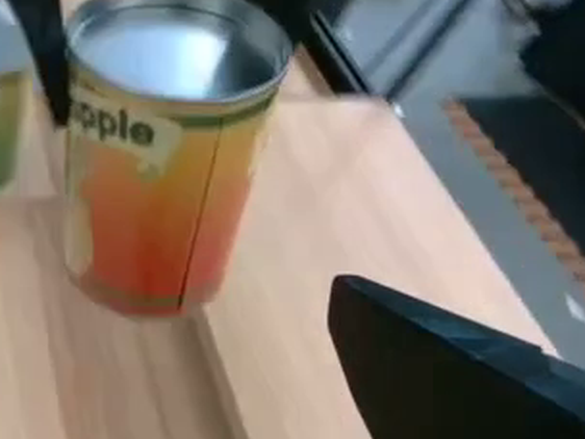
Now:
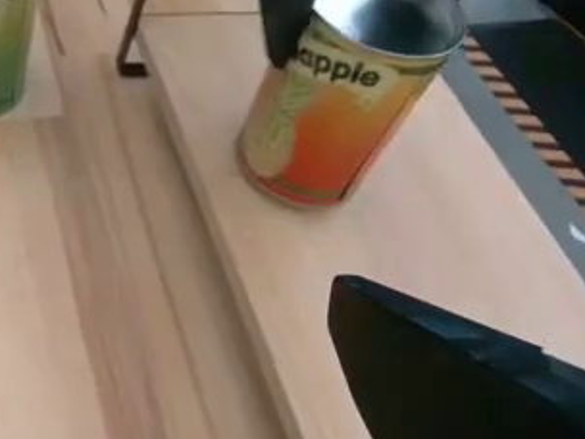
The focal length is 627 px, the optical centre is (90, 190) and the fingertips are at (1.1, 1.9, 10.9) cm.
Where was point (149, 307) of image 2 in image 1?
[131, 397]
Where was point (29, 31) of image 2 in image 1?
[20, 118]
